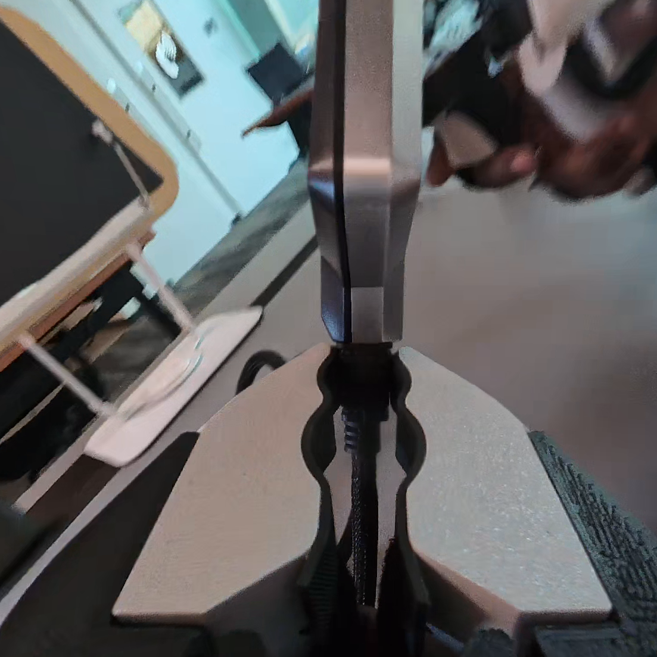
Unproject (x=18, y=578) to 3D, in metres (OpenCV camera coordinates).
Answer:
(-0.270, 0.222, 0.419)

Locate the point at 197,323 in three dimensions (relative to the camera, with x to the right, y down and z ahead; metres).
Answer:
(-0.187, -0.001, 0.719)

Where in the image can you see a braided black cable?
(360, 514)

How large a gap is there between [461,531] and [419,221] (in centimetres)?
46.9

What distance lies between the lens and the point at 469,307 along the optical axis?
0.334 meters

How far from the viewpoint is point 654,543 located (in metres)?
0.065

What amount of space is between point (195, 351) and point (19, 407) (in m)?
1.344

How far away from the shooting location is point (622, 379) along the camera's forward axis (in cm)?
21.2

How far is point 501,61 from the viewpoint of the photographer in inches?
9.35

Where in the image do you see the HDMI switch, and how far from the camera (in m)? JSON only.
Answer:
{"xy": [365, 149], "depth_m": 0.076}

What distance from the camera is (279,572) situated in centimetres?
6.5

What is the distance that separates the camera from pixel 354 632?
159 mm

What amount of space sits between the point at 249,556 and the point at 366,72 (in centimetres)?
7.4

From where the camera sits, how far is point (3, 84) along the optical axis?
1.680 ft

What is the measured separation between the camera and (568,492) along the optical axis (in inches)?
2.94
